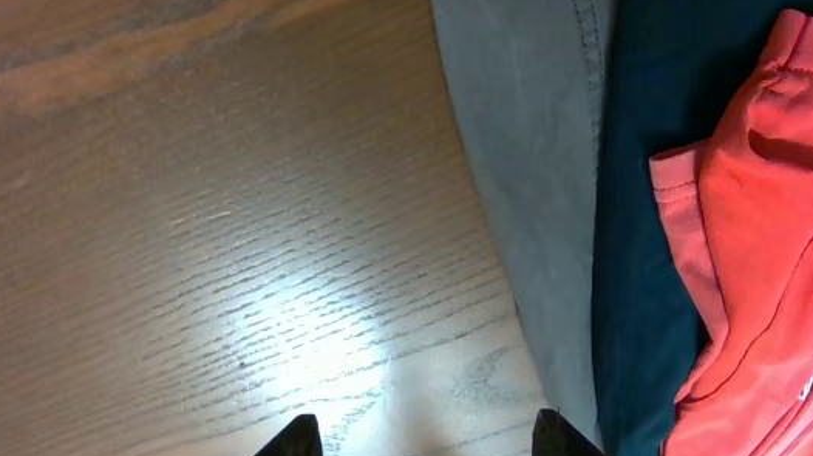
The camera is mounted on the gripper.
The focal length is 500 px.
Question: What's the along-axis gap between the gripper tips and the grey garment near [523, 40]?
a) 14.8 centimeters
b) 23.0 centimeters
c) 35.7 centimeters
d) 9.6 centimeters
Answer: a

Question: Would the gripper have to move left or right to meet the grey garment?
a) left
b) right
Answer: b

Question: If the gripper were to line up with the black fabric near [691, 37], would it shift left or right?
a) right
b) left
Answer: a

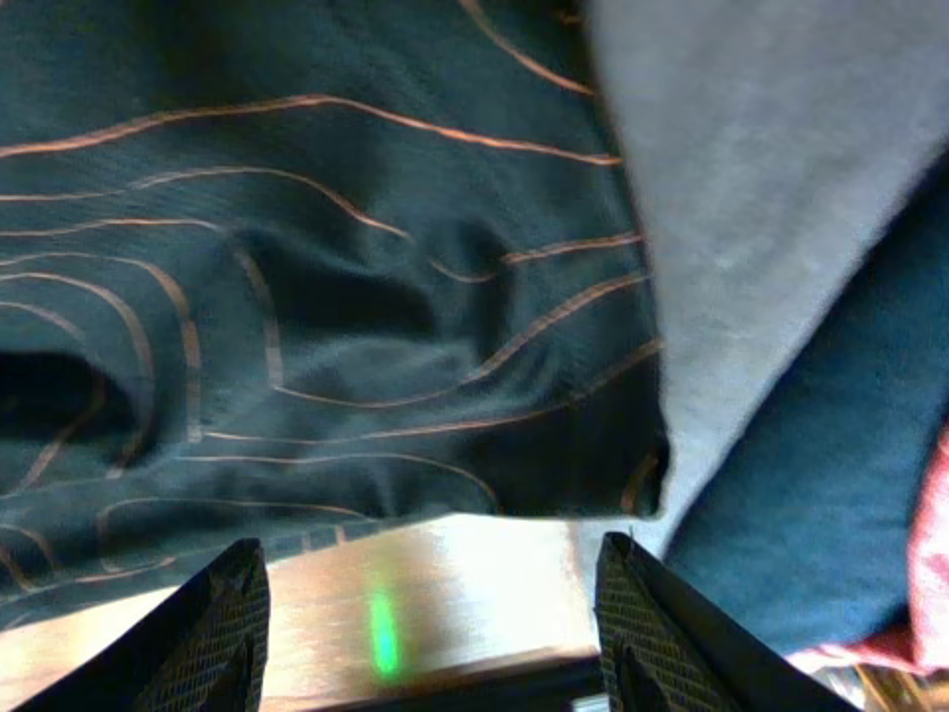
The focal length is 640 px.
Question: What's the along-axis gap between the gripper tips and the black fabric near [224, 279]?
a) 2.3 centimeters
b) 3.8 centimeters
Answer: b

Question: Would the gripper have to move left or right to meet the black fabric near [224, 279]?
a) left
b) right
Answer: a

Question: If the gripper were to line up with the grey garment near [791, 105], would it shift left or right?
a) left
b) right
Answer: b

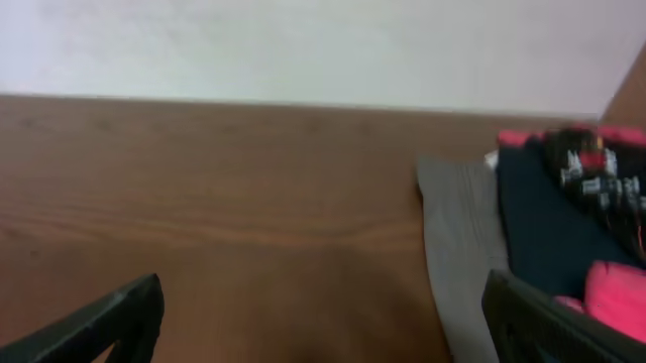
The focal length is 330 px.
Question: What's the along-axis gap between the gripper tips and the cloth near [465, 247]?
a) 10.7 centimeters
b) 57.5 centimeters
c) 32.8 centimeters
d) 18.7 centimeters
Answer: d

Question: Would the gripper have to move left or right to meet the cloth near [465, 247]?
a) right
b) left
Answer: a

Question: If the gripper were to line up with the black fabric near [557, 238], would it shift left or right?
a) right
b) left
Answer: a

